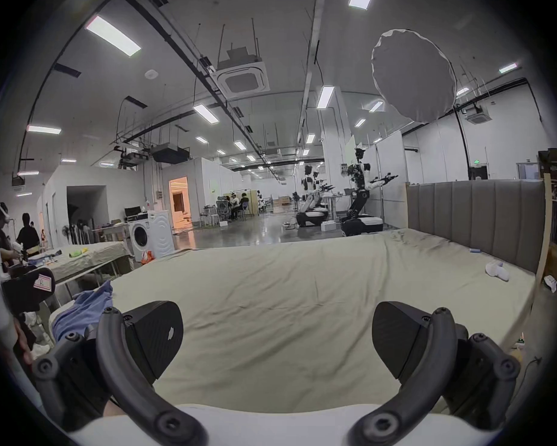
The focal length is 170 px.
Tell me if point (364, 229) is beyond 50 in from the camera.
Yes.

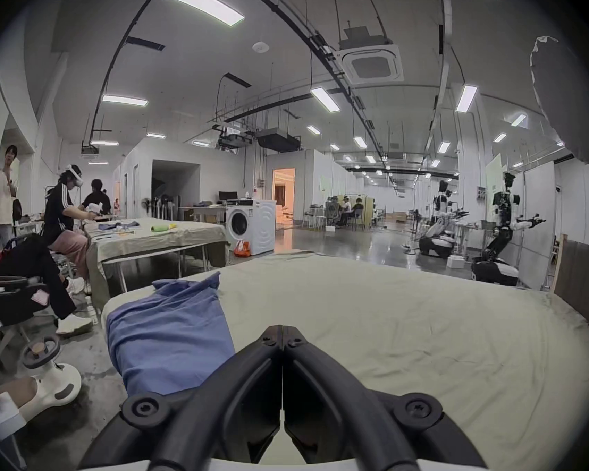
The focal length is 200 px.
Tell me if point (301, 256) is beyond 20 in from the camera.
Yes.

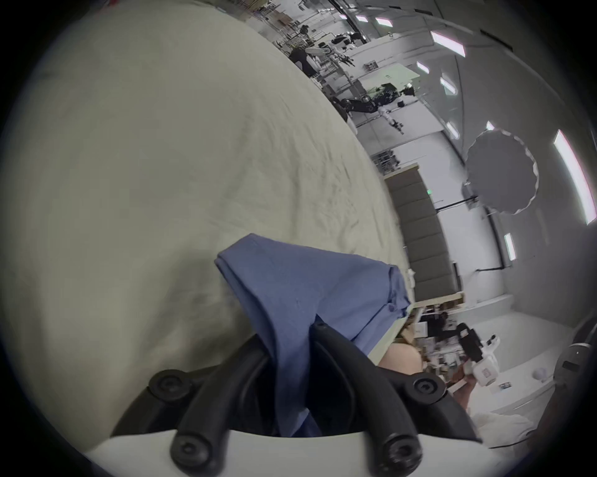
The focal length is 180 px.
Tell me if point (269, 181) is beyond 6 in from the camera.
Yes.

